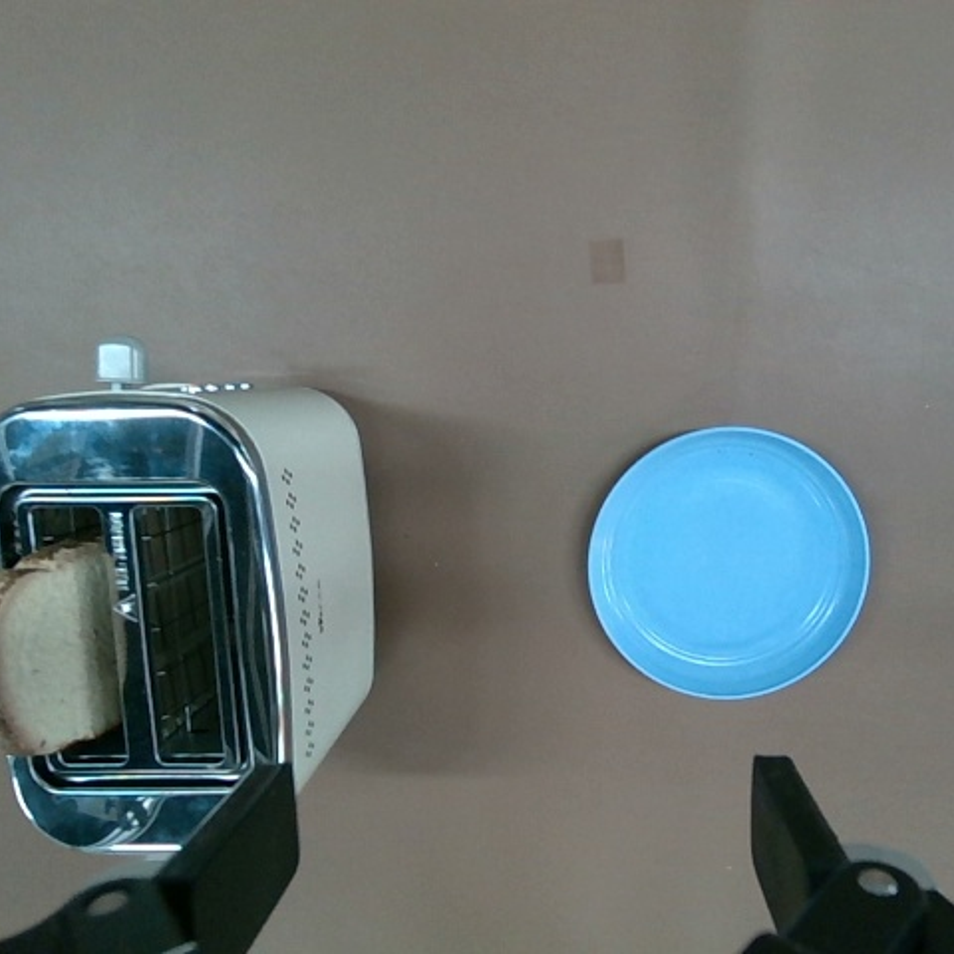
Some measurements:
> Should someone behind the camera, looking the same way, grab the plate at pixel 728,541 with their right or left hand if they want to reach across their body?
left
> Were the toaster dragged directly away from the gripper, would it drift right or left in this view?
left
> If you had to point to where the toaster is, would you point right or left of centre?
left
